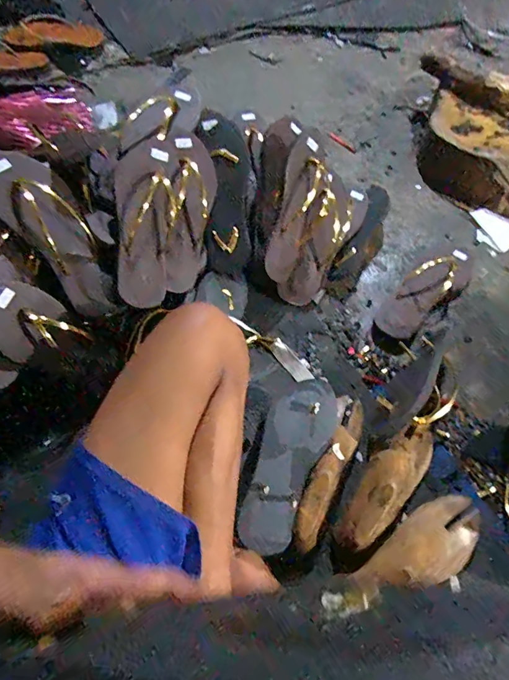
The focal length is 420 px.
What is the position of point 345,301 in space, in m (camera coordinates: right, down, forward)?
(0.166, -0.071, 0.765)

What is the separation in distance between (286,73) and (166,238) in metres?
0.898

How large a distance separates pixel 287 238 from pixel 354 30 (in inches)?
36.50

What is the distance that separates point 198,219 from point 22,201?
0.236 meters

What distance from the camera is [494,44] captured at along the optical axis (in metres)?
1.168

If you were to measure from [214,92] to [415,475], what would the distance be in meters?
1.165

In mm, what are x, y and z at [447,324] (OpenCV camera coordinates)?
(332, -26, 719)

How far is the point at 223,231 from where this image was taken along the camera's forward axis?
2.185 feet

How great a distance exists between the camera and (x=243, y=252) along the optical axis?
691 mm

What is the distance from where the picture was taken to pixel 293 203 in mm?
684

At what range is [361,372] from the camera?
2.301 feet

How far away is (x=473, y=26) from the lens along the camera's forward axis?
3.901ft

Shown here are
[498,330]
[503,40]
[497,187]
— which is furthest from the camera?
[503,40]

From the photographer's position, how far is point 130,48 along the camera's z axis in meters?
1.046

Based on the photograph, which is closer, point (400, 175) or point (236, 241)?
point (236, 241)

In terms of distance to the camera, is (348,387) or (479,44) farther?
(479,44)

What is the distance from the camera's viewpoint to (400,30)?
1240 mm

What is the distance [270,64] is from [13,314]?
1.064 meters

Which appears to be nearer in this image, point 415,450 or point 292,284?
point 415,450

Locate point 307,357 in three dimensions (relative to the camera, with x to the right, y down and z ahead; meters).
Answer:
(0.089, 0.029, 0.699)

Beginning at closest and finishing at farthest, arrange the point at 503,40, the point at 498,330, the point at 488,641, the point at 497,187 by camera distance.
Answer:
1. the point at 488,641
2. the point at 498,330
3. the point at 497,187
4. the point at 503,40

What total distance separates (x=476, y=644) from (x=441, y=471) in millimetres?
211

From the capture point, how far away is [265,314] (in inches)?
28.56
